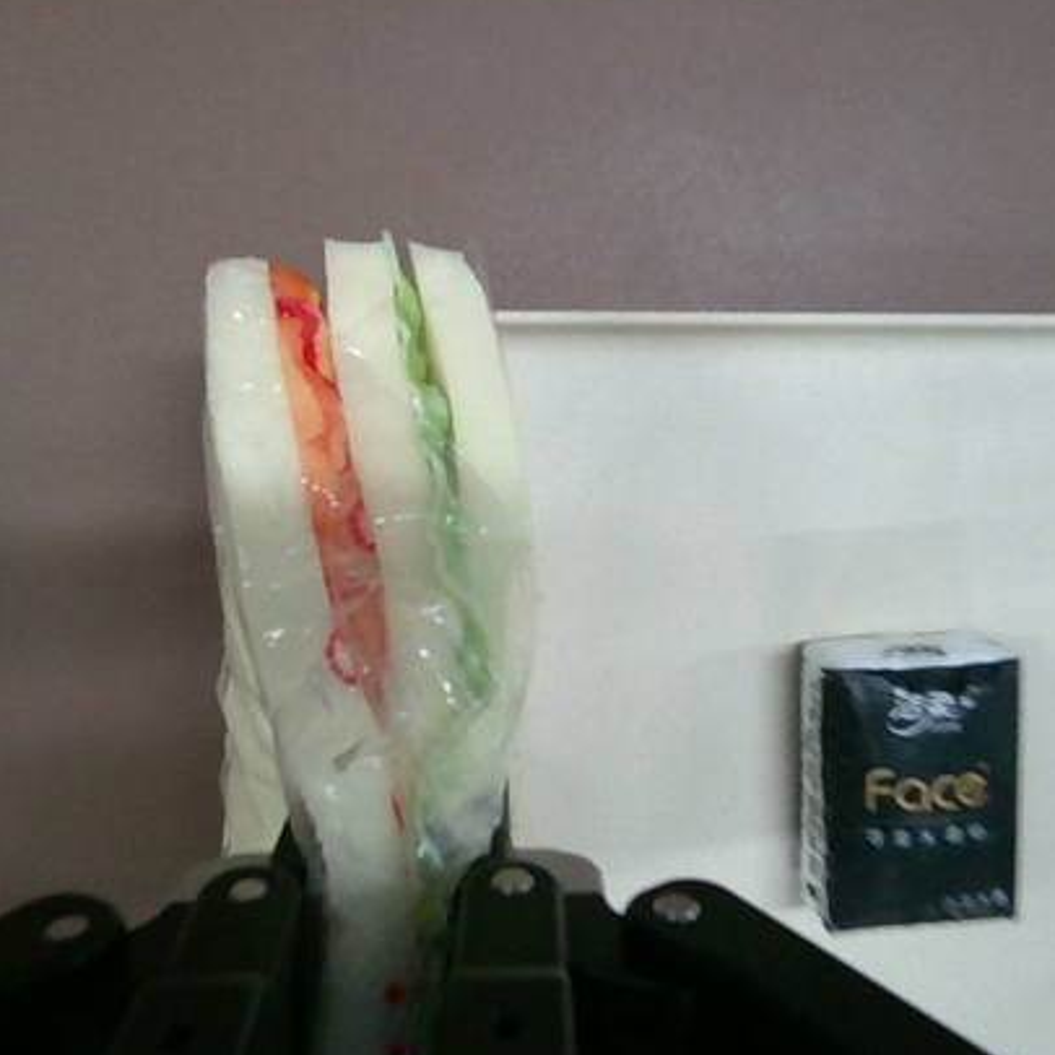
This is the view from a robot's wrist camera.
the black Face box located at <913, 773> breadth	2.2 inches
